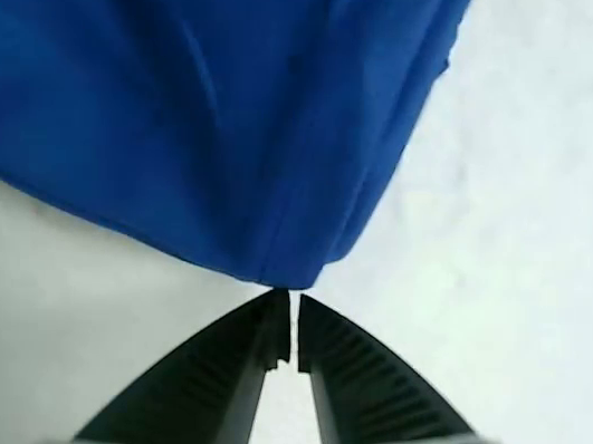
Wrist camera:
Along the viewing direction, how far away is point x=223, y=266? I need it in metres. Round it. Close to 0.14 metres.
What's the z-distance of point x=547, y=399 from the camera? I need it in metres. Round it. Somewhere near 0.14 metres.
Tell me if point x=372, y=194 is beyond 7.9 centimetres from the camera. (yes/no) Yes
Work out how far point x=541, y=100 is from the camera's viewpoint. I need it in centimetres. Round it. It's 13 centimetres away.
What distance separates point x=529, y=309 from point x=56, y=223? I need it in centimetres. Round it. Approximately 13 centimetres.
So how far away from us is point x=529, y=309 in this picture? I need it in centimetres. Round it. The camera is 14 centimetres from point x=529, y=309.
